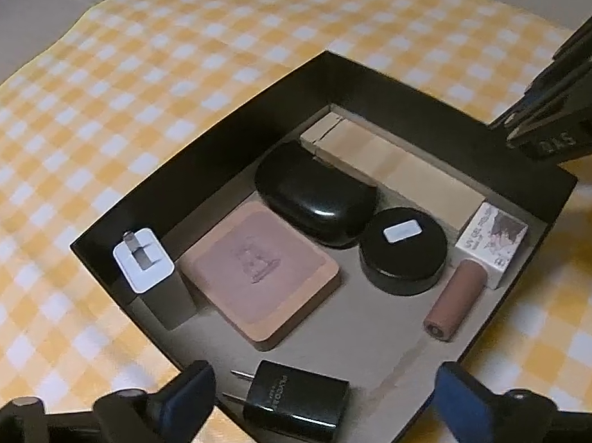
1. If you use the white plug near (141, 265) as a reference, is the black oval case near (316, 195) on the left or the right in the photo?
(A) right (B) left
A
2. In the wrist camera image, does the black charger near (295, 404) need to be moved right or left to be at the round black tin near (403, 249)?
(A) left (B) right
B
3. which direction does the brown cylinder near (452, 308) need to be dragged to reach the black oval case near (316, 195), right or left?
(A) left (B) right
A
